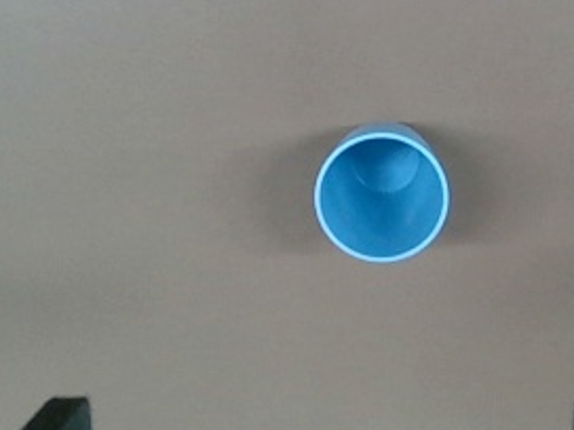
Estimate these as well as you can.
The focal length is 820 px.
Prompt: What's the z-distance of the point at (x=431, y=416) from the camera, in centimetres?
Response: 63.0 cm.

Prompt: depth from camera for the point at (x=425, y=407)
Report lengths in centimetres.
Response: 62.8 cm.

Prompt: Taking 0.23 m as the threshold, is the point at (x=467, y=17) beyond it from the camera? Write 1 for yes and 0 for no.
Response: 1

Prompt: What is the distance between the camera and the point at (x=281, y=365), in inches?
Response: 25.0 in.

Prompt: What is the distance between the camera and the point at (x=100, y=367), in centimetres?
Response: 65.4 cm.

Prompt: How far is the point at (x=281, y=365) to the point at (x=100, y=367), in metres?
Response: 0.137 m.

